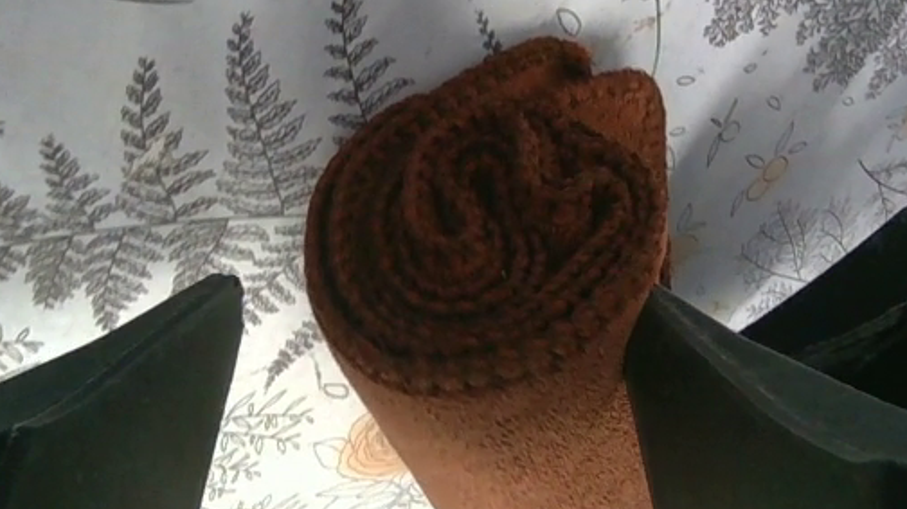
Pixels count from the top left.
The TCP must translate sideways to align with the brown towel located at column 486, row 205, by 11 mm right.
Only counting the approach direction, the brown towel is forward of the fingertip plane by 9 mm.
